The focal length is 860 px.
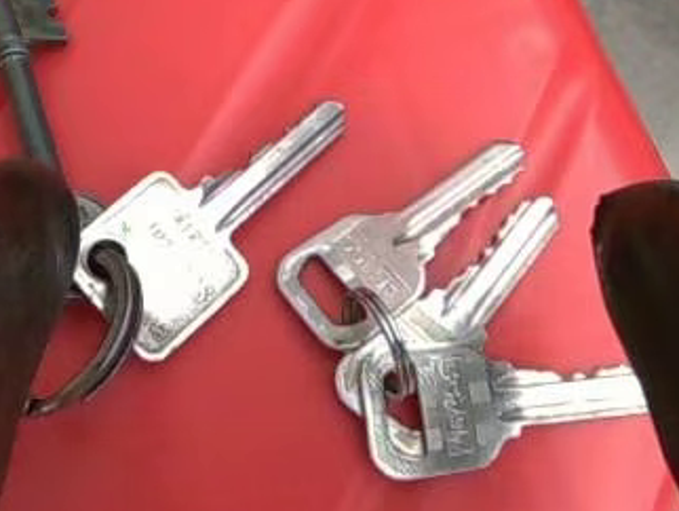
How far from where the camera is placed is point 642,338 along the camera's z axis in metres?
0.094

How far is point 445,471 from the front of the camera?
0.121m

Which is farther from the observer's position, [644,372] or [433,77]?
[433,77]

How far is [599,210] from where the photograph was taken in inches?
3.98

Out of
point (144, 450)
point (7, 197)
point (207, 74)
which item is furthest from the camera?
point (207, 74)

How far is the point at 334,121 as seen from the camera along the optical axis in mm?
136

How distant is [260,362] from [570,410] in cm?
4.5

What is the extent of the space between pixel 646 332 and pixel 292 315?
0.174 ft

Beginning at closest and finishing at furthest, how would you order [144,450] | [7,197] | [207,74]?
[7,197]
[144,450]
[207,74]

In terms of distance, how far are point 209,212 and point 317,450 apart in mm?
39

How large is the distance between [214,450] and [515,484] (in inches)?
1.66

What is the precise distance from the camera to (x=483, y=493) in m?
0.122

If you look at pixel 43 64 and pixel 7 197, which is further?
pixel 43 64

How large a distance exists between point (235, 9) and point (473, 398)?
76 millimetres

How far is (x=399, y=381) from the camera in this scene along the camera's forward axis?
12.3 centimetres

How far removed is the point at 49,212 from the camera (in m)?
0.092

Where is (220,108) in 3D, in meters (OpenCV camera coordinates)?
(-0.020, -0.025, 0.138)

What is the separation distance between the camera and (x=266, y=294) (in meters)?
0.129

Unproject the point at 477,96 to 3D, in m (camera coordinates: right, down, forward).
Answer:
(0.023, -0.027, 0.140)

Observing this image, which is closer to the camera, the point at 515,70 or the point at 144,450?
the point at 144,450

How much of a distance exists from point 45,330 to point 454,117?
0.247ft

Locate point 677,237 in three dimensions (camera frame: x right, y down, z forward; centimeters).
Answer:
(3.4, -0.2, 8.6)

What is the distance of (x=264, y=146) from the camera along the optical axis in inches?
5.30
